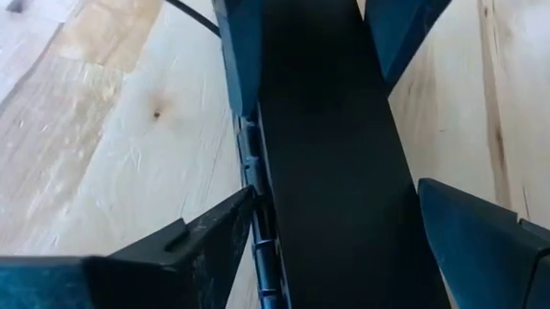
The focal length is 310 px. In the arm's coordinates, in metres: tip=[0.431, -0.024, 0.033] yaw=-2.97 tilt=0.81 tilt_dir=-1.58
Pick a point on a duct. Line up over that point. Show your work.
Duct: at (325, 156)
Going straight down, the gripper lands at: (337, 193)
Offset right in the picture: about -0.007 m
Offset up in the picture: about 0.008 m
Picture right, in the arm's axes = (cos(yaw), sin(yaw)) = (cos(-2.97), sin(-2.97)) = (-0.985, -0.171)
Picture up, in the arm's axes = (-sin(yaw), cos(yaw)) = (0.171, -0.985)
Move = offset right * picture right + offset up * picture up = -0.007 * (-0.985, -0.171) + 0.008 * (0.171, -0.985) = (0.008, -0.007) m
Target = tip + move = (0.431, -0.024) + (0.008, -0.007) = (0.439, -0.031) m
Distance to move = sqrt(0.008^2 + (-0.007)^2) = 0.011 m
Lined up before the move (within 0.02 m)? 0.011 < 0.02, so yes
